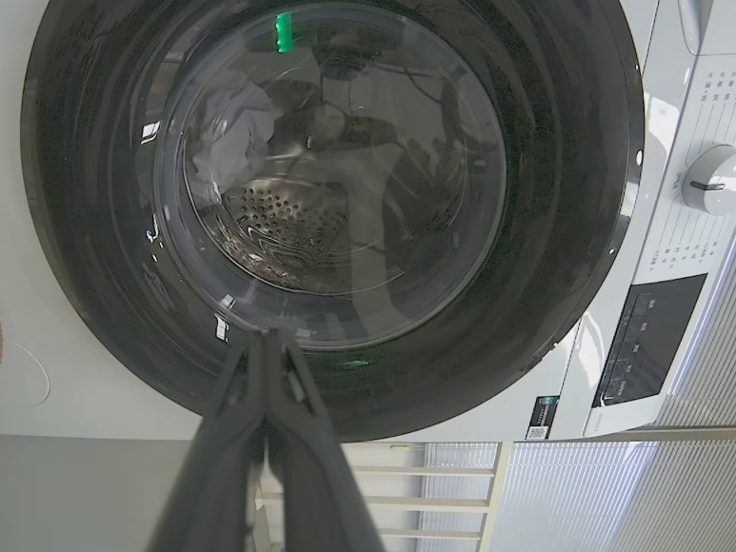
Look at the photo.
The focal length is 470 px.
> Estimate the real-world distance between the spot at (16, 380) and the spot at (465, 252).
491mm
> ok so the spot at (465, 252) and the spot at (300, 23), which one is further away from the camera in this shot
the spot at (465, 252)
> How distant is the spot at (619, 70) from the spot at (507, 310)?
189mm
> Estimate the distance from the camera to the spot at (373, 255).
441mm
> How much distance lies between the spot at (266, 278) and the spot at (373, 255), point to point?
109mm
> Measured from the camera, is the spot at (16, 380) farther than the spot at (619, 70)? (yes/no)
yes
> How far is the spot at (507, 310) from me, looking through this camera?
410mm
